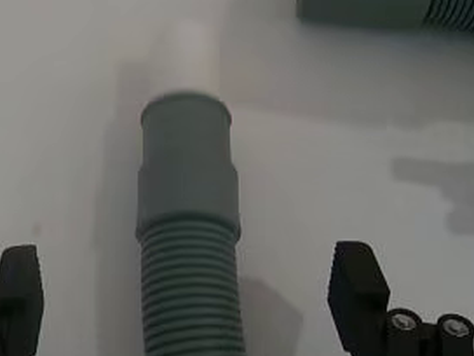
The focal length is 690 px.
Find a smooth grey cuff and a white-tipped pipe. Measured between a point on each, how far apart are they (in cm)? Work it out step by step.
Smooth grey cuff: pixel (185, 159), depth ≈ 17.6 cm
White-tipped pipe: pixel (196, 334), depth ≈ 15.9 cm
Gap across the image ≈ 4.1 cm
Depth gap = 17.6 - 15.9 = 1.7 cm
Straight-line distance = sqrt(gap across the image^2 + depth gap^2) = sqrt(4.1^2 + 1.7^2) = 4.4 cm
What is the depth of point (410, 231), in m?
0.198
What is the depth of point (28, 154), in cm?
20.9
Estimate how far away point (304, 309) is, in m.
0.185
